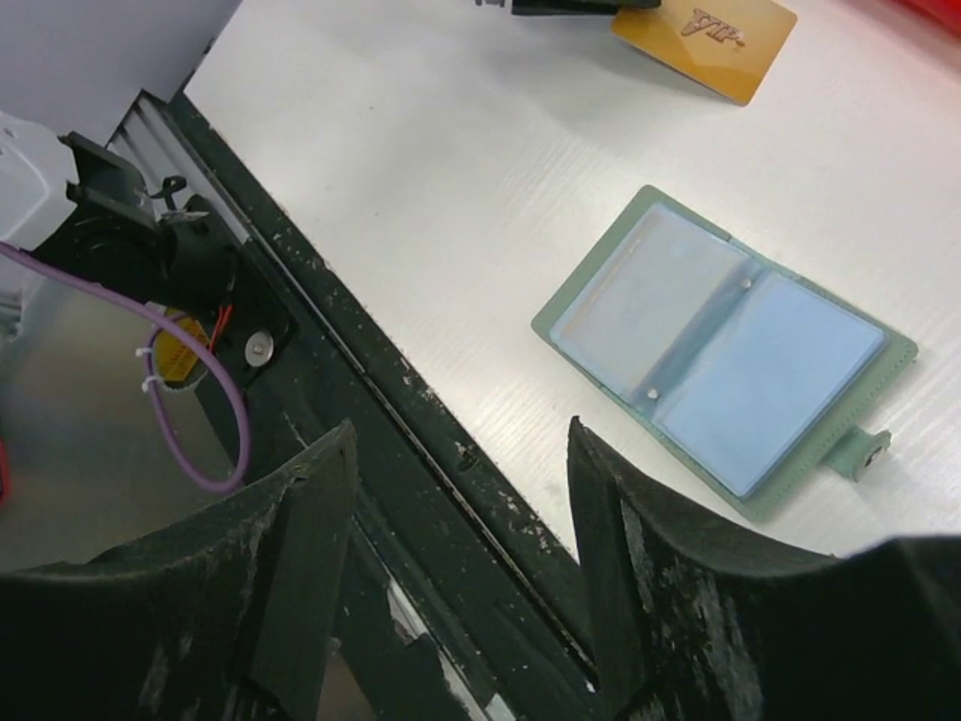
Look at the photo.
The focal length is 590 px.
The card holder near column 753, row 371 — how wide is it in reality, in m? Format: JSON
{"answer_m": 0.101}

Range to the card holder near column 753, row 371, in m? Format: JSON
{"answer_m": 0.275}

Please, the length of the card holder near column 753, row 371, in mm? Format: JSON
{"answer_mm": 172}

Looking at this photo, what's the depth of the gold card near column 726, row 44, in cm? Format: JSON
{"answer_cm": 32.6}

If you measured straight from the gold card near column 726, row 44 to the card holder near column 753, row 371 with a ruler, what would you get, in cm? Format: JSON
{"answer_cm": 19.0}

